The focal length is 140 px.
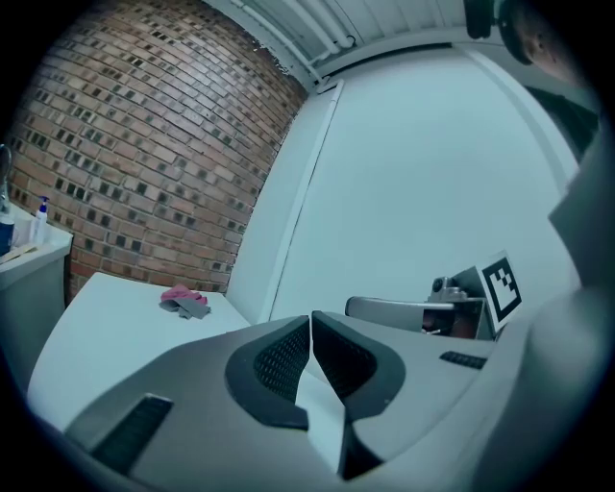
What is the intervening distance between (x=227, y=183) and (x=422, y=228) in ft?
2.91

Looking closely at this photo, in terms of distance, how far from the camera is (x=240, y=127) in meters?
0.68

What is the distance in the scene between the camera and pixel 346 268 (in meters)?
0.41

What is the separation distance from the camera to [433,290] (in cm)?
14.5

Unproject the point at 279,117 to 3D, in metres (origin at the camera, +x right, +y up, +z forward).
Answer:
(-0.214, 0.938, 0.852)

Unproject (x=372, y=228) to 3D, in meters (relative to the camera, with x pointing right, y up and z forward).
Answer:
(0.187, 0.050, 0.403)

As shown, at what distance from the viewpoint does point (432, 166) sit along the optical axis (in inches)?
12.94

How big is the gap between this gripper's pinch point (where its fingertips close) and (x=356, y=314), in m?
0.05

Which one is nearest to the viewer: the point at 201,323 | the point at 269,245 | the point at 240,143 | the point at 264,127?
the point at 201,323

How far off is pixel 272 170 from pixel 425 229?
0.89 metres

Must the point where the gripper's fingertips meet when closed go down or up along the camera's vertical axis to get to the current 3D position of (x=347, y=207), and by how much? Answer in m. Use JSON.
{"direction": "up", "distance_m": 0.183}

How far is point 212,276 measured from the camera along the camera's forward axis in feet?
2.34

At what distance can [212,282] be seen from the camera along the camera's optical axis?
2.348 feet

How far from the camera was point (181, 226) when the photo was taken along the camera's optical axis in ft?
1.85

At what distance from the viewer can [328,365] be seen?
0.08 meters

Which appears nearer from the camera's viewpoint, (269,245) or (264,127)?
(269,245)

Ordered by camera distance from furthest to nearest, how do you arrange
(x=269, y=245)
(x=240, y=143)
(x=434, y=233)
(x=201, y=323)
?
(x=240, y=143) → (x=269, y=245) → (x=201, y=323) → (x=434, y=233)

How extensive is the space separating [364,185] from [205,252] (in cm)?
80.0

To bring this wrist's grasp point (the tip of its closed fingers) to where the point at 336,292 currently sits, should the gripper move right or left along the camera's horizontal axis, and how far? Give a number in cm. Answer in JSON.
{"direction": "right", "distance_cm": 7.5}

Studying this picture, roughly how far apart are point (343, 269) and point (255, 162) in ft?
2.71

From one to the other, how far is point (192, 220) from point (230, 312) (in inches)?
18.86

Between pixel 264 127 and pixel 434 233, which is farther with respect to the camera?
pixel 264 127

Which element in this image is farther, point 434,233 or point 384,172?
point 384,172

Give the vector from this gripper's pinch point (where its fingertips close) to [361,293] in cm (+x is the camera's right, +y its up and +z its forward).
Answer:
(13.6, -7.7, 25.8)

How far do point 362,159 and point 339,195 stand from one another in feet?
0.57

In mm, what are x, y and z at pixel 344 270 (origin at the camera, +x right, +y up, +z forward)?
(106, -74, 417)

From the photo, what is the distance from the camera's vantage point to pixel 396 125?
17.12 inches
